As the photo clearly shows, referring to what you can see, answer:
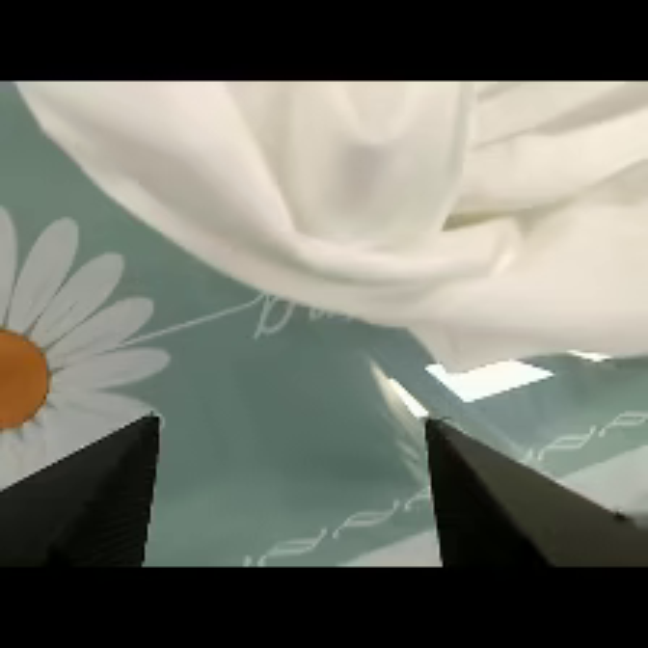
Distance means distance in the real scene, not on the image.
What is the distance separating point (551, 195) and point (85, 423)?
0.207 m

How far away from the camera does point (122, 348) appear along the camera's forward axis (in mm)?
251

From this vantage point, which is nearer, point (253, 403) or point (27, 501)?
point (27, 501)

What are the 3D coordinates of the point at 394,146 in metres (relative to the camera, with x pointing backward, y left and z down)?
(-0.261, -0.035, -0.071)

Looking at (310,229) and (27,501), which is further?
(310,229)

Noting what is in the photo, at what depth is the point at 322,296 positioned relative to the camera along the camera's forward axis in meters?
0.269

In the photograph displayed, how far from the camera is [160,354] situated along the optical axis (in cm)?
25.7

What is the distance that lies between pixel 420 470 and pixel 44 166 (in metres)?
0.200

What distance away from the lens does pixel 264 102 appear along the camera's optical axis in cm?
24.1

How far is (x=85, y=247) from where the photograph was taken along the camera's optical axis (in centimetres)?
23.7

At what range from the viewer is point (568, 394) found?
0.327 metres

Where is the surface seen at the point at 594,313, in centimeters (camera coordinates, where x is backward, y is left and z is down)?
(-31.1, -13.1, -1.0)

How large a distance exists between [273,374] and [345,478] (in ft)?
0.203

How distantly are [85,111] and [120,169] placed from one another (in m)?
0.021

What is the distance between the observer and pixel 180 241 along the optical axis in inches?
9.70

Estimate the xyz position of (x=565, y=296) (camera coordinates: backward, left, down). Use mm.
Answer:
(-306, -116, -17)

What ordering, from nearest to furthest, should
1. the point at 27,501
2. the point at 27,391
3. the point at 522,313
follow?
the point at 27,501
the point at 27,391
the point at 522,313

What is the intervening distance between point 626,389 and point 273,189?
0.669 feet

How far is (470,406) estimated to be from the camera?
0.311m

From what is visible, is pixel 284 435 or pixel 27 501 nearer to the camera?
pixel 27 501

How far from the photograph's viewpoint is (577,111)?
28.0cm

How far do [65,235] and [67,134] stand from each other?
0.109ft

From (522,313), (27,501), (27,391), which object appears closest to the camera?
(27,501)
